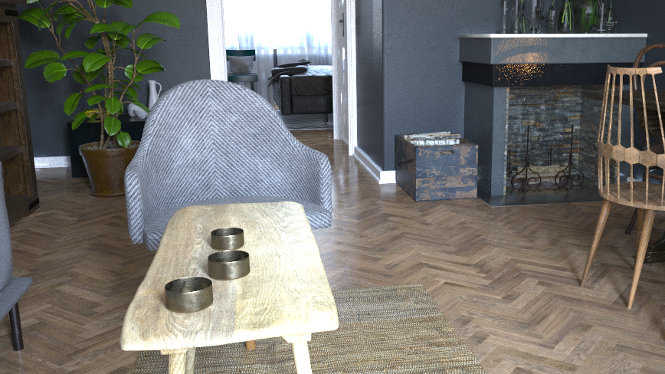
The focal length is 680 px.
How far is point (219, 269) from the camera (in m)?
1.183
